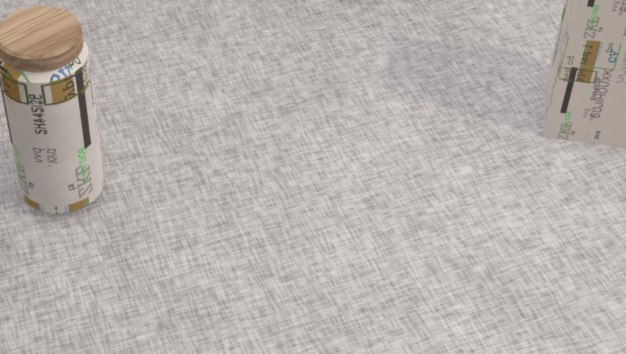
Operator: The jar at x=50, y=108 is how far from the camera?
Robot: Approx. 803 mm.
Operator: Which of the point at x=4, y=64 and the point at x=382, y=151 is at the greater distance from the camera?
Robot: The point at x=382, y=151.
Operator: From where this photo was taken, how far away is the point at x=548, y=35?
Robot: Approx. 1061 mm.
